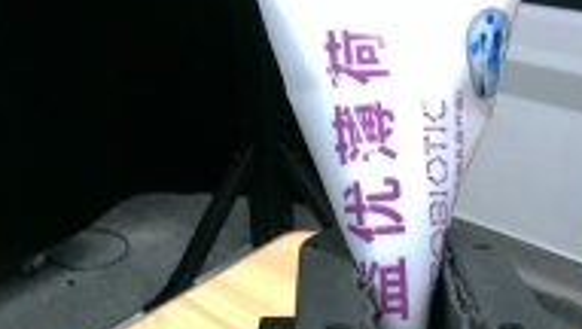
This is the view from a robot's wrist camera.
<question>distance camera the surface at column 382, row 226
Answer in cm. Number only.</question>
<answer>8.8</answer>
<question>distance the surface at column 47, row 123 and the surface at column 16, row 196
Answer in cm. Number only.</question>
<answer>17.2</answer>
<question>Give the pixel coordinates of the tube. Don't guess: give "absent" if it isn't shown.</question>
<answer>column 394, row 105</answer>
